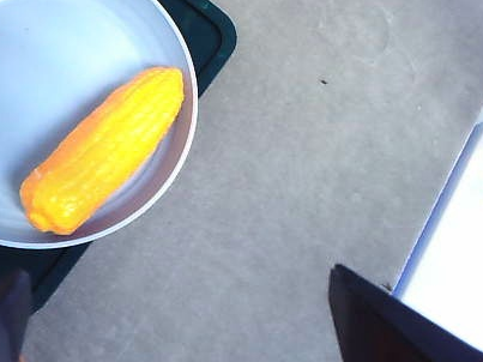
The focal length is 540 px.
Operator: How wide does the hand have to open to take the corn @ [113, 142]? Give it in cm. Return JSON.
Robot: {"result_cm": 4.6}
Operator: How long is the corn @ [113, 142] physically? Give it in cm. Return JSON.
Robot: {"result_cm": 14.0}
